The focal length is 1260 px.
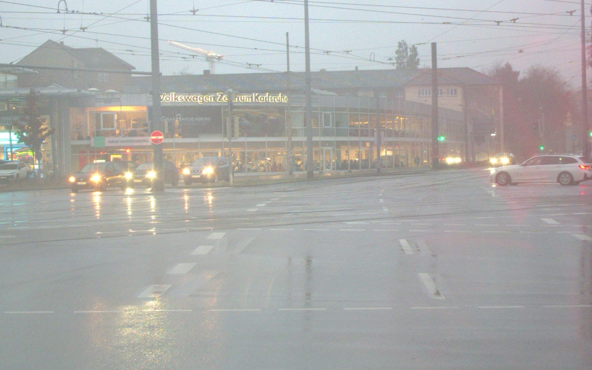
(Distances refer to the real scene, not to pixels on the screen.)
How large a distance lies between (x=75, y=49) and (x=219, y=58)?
253 inches

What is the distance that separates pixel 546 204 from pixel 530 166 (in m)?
24.3

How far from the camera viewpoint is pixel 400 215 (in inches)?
1182

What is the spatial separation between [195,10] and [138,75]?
386 centimetres

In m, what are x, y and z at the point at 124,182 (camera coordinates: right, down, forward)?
(-7.77, -0.09, 56.92)

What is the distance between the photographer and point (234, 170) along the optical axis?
188ft

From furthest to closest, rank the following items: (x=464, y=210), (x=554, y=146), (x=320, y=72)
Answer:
1. (x=320, y=72)
2. (x=554, y=146)
3. (x=464, y=210)

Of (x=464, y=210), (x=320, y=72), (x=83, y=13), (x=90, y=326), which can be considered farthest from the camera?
(x=320, y=72)

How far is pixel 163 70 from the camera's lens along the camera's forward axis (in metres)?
56.9

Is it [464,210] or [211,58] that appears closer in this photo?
[464,210]

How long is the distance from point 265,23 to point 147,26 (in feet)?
17.5

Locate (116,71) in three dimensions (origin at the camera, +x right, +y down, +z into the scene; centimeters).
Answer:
(-807, -507, 5672)

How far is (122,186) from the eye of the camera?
5704cm

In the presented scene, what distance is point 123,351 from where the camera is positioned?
404 inches

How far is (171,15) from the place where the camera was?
56.6 m

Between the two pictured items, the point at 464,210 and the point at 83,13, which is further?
the point at 83,13

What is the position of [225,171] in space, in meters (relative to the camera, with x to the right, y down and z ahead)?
(-3.20, -0.59, 57.26)

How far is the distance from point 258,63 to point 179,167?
19.4 ft

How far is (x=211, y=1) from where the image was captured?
185 ft

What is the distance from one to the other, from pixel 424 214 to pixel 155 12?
29468mm

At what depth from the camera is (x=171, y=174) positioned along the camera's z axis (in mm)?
57164

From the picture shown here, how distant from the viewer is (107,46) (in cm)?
5643

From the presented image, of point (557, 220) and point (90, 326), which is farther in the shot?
point (557, 220)
